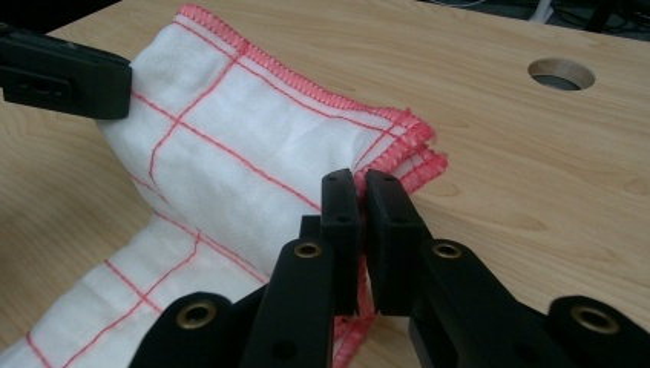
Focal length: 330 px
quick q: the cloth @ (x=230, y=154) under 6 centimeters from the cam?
no
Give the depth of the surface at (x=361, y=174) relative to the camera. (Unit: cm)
~10 centimeters
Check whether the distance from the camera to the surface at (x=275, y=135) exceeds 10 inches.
no
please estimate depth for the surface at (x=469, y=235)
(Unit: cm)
~19 centimeters
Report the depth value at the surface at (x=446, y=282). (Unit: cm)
~6 centimeters
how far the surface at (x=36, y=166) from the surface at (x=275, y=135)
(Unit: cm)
~25 centimeters
